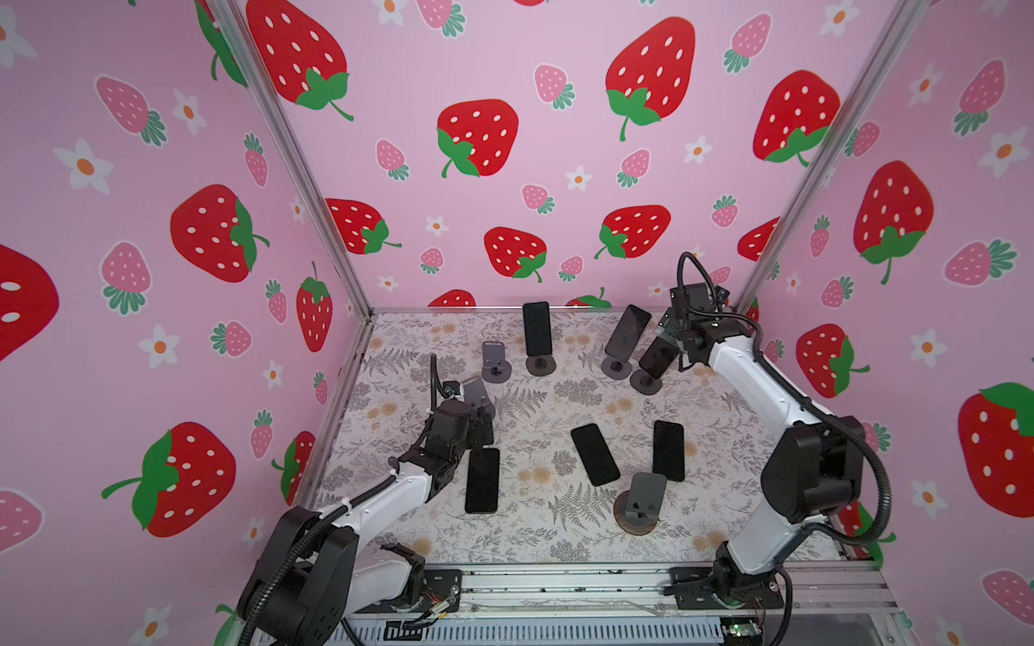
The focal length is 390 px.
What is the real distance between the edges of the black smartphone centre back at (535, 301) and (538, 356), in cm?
14.5
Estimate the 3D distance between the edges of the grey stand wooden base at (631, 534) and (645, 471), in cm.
15.6
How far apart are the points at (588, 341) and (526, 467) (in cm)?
42.6
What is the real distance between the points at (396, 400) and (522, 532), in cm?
46.4
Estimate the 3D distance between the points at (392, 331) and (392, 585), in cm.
73.0
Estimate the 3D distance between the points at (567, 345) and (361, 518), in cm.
76.9
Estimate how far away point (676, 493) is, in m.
0.877
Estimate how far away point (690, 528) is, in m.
0.829
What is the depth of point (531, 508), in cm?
85.8
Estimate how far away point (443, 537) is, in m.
0.820
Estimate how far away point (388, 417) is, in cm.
100.0
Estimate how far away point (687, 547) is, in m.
0.806
